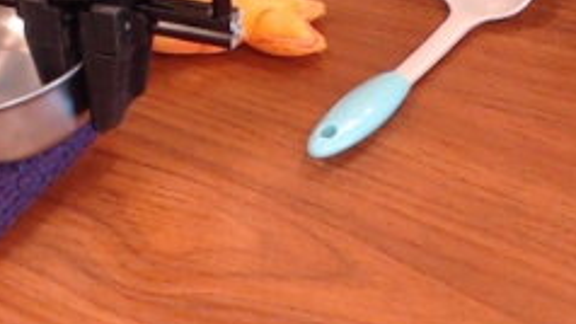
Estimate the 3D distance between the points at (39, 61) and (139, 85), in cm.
3.7
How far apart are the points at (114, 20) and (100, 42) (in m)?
0.011
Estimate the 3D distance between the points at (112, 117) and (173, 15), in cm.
4.4
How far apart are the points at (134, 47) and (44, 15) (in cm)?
3.0
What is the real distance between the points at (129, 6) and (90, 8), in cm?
1.3
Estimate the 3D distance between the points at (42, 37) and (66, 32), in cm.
0.9
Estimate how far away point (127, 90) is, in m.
0.484
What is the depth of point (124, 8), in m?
0.462
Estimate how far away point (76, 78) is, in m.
0.497
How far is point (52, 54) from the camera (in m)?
0.481
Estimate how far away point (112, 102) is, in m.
0.487
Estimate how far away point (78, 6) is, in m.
0.478
